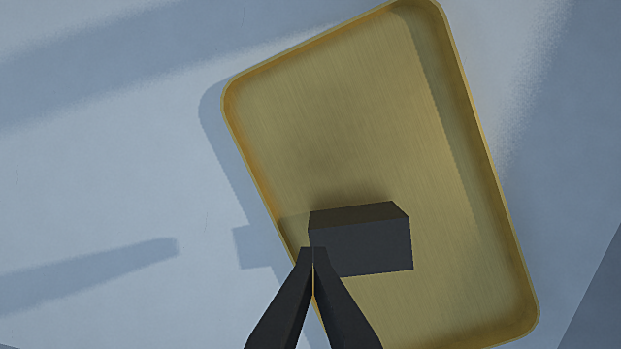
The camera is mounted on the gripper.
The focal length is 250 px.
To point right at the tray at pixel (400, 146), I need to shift 7.6 cm right and 5.5 cm up.
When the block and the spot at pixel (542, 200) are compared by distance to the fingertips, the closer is the block.
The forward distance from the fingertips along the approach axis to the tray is 8.6 cm.
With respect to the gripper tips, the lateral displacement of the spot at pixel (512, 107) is 16.8 cm right.
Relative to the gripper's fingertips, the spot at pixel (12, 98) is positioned 27.4 cm left, 9.6 cm up and 10.5 cm forward.
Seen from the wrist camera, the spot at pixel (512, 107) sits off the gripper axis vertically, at 8.8 cm up.
